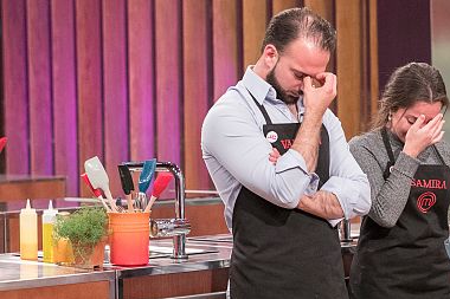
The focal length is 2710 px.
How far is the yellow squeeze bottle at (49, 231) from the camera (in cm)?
687.8
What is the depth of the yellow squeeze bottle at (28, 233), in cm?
703.6
